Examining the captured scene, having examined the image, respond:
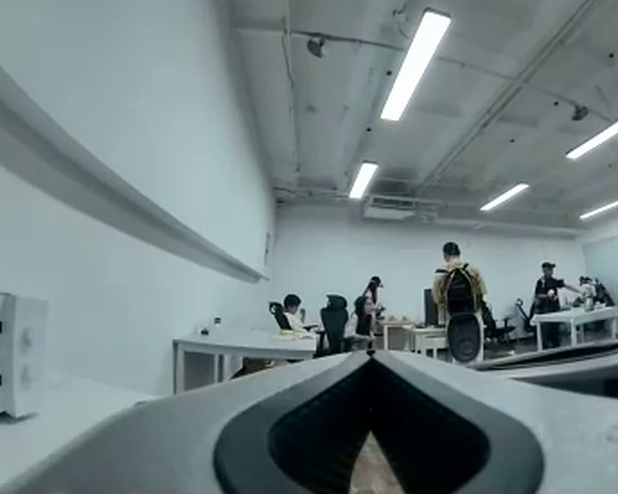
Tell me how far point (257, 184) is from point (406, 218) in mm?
2953

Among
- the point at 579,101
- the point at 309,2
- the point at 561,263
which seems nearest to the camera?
the point at 309,2

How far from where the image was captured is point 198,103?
1.590m

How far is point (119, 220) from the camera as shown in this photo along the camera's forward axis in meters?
1.263

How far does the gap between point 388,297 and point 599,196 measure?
5375 mm

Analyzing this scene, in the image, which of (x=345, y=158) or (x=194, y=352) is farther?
(x=345, y=158)

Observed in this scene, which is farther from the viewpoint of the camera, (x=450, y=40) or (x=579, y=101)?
(x=579, y=101)

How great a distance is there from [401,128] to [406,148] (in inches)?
19.97

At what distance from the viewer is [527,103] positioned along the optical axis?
245.5 cm

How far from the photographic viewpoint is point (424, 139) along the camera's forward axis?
11.231 ft

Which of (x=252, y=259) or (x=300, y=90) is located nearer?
(x=300, y=90)

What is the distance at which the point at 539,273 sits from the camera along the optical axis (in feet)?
14.987

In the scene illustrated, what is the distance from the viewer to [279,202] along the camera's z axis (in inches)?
205.52

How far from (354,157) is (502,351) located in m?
4.517

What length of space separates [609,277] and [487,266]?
2.928 m

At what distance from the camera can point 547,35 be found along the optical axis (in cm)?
145.6

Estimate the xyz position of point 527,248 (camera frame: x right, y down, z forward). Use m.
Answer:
(4.670, 0.129, 4.667)

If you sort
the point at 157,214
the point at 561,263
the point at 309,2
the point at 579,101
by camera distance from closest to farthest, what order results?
the point at 157,214, the point at 309,2, the point at 579,101, the point at 561,263

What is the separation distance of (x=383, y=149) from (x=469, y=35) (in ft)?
6.839

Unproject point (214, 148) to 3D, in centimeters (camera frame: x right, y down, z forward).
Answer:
(-73.7, -73.3, 200.3)

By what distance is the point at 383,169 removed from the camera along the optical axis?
4300 millimetres

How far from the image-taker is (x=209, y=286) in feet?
8.523

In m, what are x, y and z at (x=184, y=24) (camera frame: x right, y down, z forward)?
(-0.727, -1.141, 1.161)
